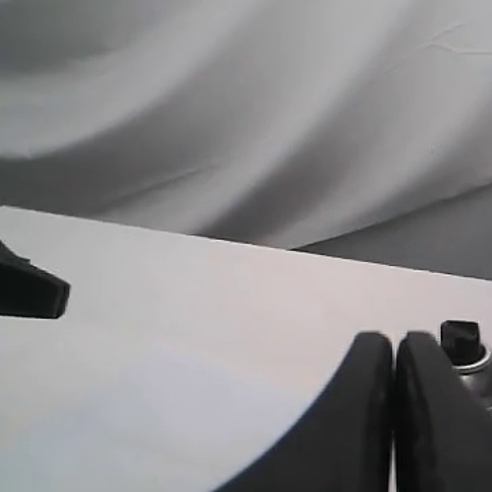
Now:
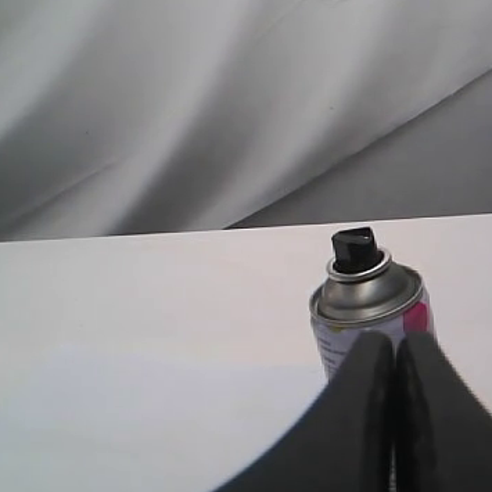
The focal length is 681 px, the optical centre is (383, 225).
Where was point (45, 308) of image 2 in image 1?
[140, 298]
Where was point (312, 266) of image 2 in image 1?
[392, 314]
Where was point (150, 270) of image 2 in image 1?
[239, 281]
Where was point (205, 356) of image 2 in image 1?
[282, 382]
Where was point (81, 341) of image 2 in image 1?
[170, 339]
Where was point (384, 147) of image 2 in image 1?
[476, 199]
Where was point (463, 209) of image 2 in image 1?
out of view
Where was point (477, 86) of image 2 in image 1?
out of view
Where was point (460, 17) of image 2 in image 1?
out of view
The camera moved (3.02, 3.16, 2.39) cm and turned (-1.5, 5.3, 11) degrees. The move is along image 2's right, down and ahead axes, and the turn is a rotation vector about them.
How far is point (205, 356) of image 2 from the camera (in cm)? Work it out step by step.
In image 1: (282, 382)
Lens distortion: small
With the camera's turn undone = (282, 382) rotated by (1.5, -5.3, -11) degrees = (248, 388)
Parallax in x = 248 - 205 = 43 px
Pixels from centre = 248 - 383 = -135 px
Depth = (focal length × move right - pixels from centre × move ahead) / parallax = (681 × 3.02 - (-135) × 2.39) / 43 = (2056.62 - (-322.65)) / 43 = 2379.27 / 43 = 55.3 cm
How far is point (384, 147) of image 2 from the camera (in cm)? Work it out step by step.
In image 1: (476, 199)
Lens distortion: small
With the camera's turn undone = (476, 199) rotated by (1.5, -5.3, -11) degrees = (405, 170)
Parallax in y = 170 - 147 = 23 px
Pixels from centre = 170 - 225 = -55 px
Depth = (focal length × move down - pixels from centre × move ahead) / parallax = (681 × 3.16 - (-55) × 2.39) / 23 = (2151.96 - (-131.45)) / 23 = 2283.41 / 23 = 99.3 cm
